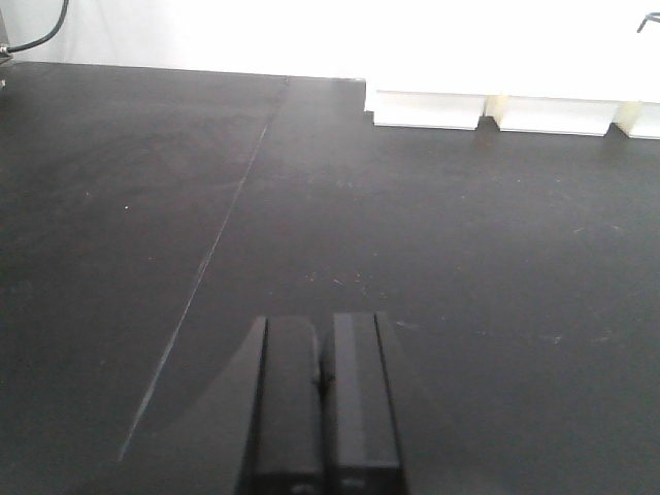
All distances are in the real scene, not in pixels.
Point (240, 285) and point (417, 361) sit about 137 mm from each other.
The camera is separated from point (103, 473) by 248 mm.
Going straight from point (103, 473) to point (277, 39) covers 692 mm.
